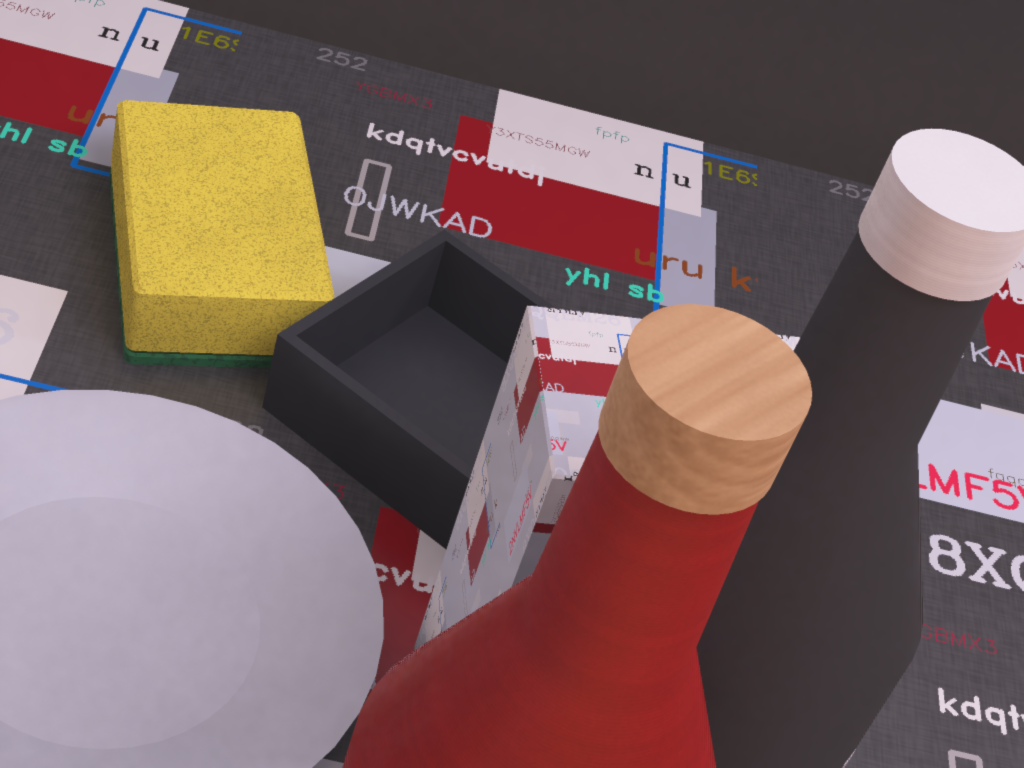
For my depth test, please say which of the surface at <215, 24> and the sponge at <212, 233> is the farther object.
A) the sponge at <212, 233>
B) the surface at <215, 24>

B)

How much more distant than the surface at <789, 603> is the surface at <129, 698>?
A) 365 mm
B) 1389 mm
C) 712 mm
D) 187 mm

D)

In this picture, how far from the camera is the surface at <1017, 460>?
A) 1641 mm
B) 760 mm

B)

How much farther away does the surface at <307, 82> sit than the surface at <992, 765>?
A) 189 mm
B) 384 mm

A)

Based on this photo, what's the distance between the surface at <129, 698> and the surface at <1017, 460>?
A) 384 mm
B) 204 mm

A)

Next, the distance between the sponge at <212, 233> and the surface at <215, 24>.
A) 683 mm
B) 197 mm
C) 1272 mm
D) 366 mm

B)

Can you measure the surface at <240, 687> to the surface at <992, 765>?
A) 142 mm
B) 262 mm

B)

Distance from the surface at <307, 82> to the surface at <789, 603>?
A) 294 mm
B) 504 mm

B)

